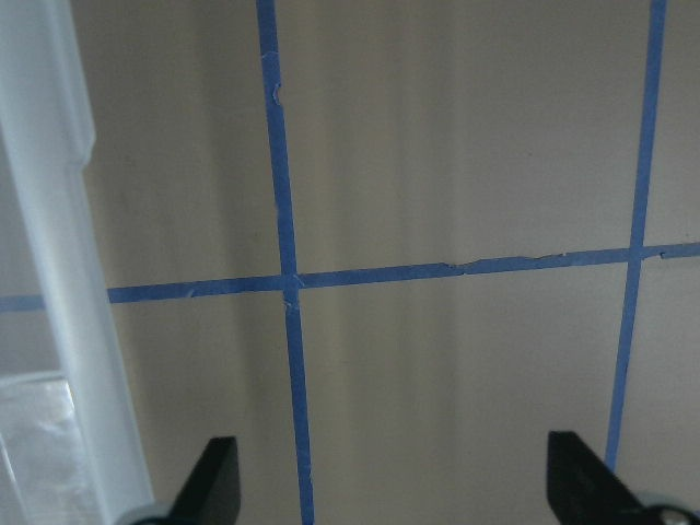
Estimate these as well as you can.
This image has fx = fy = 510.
- closer to viewer pixel (501, 35) vs pixel (586, 336): Pixel (501, 35).
- farther from camera (pixel (568, 292) vs pixel (33, 43)): Pixel (568, 292).
- pixel (637, 288) observed depth: 0.360 metres.
- camera depth of pixel (591, 275): 0.353 metres.
- pixel (386, 210) observed depth: 0.321 metres.
- distance between pixel (501, 35) and pixel (33, 43): 0.262 metres.
- spatial distance pixel (637, 288) to pixel (568, 292): 0.052 metres.
